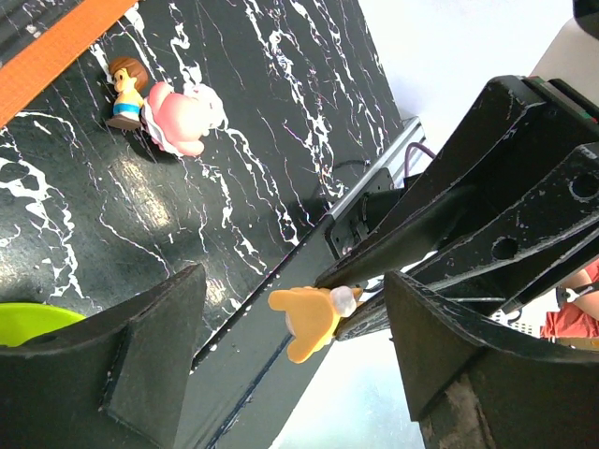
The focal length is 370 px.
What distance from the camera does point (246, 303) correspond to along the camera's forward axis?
0.35m

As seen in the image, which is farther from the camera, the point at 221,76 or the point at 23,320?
the point at 221,76

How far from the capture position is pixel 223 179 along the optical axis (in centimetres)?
34.1

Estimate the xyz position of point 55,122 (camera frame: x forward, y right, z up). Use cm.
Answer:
(24.0, -16.3, 7.1)

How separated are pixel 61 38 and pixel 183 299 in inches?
8.33

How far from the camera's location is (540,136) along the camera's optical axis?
137 mm

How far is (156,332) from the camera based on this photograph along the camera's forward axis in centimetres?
9.4

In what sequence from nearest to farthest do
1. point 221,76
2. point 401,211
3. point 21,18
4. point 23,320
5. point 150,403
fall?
point 150,403 < point 401,211 < point 23,320 < point 21,18 < point 221,76

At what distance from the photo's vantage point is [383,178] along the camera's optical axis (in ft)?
1.83

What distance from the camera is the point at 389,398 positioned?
0.52m

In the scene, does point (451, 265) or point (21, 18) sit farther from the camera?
point (21, 18)

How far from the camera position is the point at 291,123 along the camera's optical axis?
42.5 cm

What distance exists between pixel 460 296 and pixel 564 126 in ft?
0.26

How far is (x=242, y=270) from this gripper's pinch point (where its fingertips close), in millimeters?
205

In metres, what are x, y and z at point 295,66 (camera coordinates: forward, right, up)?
(0.442, -0.007, 0.196)

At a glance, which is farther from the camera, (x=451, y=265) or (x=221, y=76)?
(x=221, y=76)

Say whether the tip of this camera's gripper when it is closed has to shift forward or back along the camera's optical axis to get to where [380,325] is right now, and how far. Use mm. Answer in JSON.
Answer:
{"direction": "forward", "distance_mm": 21}

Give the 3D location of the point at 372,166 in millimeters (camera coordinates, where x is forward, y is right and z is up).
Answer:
(556, 108, 94)

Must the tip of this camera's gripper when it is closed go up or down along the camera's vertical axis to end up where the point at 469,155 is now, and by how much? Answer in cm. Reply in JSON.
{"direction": "up", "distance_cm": 4.9}

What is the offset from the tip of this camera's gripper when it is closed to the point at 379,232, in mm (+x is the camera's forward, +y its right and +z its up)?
(17, 38, 17)

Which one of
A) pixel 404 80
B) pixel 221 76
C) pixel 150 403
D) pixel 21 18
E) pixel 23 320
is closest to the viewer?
pixel 150 403

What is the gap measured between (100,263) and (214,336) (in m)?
0.12

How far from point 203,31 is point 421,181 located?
0.935 feet

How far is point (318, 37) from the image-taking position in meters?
0.49

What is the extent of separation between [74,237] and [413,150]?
22.48 inches

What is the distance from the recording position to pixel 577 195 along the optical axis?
0.390 feet

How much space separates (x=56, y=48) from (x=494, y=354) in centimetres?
27.9
